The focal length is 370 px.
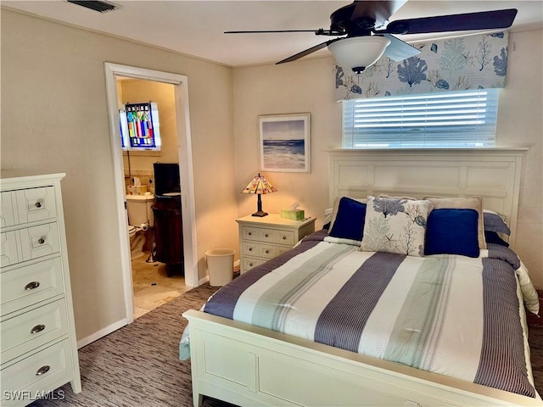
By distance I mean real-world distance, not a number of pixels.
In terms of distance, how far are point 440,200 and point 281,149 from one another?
1786 mm

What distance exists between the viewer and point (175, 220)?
4031 millimetres

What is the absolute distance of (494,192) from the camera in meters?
3.14

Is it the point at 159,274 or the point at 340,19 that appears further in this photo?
the point at 159,274

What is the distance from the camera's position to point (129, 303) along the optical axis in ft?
10.4

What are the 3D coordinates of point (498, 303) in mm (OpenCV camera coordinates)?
(1184, 520, 1926)

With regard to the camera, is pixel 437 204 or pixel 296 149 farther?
pixel 296 149

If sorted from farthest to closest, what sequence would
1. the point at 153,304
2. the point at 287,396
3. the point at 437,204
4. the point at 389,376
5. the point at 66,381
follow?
the point at 153,304 > the point at 437,204 > the point at 66,381 > the point at 287,396 > the point at 389,376

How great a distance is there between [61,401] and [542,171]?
386 cm

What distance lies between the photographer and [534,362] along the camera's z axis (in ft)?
8.20

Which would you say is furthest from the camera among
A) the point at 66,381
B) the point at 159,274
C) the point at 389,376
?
the point at 159,274

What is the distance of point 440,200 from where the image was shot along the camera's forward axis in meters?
2.98

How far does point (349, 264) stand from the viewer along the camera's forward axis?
250cm

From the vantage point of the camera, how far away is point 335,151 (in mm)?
3746

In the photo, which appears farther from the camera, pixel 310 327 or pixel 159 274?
pixel 159 274

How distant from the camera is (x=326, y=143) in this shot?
3857 millimetres

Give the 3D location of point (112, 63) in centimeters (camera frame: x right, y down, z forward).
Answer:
(-125, -110, 289)

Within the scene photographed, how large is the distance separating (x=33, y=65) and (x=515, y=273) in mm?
3495

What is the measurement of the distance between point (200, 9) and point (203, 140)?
1.70 meters

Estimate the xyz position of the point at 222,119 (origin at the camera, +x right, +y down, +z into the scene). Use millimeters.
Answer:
(-553, -947, 4184)

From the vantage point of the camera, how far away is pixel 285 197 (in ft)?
13.7

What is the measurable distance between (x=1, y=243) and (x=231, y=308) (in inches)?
48.7

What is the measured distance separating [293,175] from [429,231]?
1722 mm
